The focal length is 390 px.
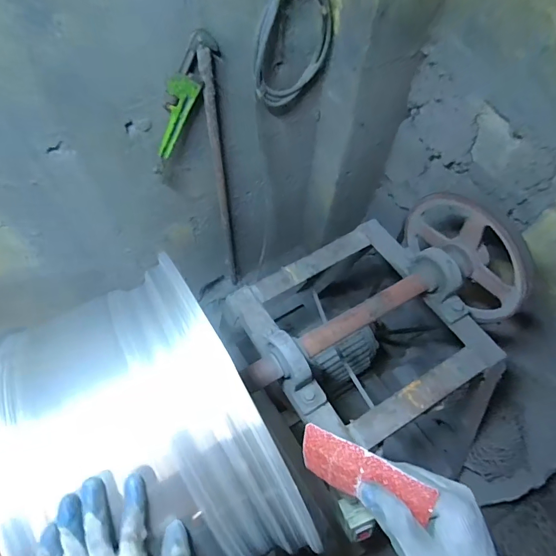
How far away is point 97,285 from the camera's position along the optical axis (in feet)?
3.151

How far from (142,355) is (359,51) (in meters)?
0.681

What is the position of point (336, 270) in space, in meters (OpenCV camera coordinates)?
(0.172, -0.022, 1.177)

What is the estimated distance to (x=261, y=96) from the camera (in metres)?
0.774

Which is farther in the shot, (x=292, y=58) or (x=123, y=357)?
(x=292, y=58)

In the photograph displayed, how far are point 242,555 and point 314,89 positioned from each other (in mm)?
870

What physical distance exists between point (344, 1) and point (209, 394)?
733 mm

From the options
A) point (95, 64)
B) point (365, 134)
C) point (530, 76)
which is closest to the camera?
point (95, 64)

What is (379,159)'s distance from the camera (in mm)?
1071

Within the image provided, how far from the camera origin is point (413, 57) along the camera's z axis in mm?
835

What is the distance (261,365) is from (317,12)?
64.7 centimetres

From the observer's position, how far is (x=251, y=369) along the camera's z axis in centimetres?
62.6

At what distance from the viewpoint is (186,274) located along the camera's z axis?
1.209 metres

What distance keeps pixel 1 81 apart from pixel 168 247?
53.4 centimetres

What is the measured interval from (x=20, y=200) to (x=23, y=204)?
1.2 centimetres

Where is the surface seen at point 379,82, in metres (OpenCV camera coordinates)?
(0.208, -0.404, 0.833)

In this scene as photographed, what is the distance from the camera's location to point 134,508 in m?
0.354

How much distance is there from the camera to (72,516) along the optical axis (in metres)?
0.345

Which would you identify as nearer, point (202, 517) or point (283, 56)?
point (202, 517)

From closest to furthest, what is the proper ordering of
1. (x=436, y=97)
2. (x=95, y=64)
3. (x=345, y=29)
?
(x=95, y=64) → (x=345, y=29) → (x=436, y=97)

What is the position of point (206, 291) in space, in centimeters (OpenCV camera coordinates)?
(-24.8, 4.7, 133.7)

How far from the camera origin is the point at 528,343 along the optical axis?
955 millimetres

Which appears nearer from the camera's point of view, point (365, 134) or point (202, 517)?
point (202, 517)
